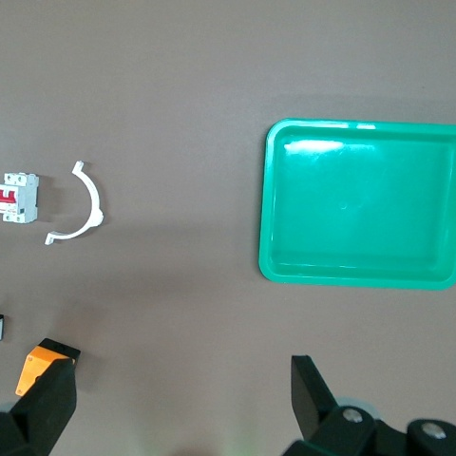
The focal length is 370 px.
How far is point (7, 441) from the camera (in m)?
0.095
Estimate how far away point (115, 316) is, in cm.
65.5
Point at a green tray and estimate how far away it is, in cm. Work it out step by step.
Position in the image: (369, 199)
Edges: (366, 285), (373, 122)
Size in pixels = sqrt((373 - 366)**2 + (285 - 122)**2) = 163 px
Real size ~ 26.0 cm
Depth = focal length * real size / size in pixels = 370 * 26.0 / 163 = 59.0 cm
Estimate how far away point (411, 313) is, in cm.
63.5
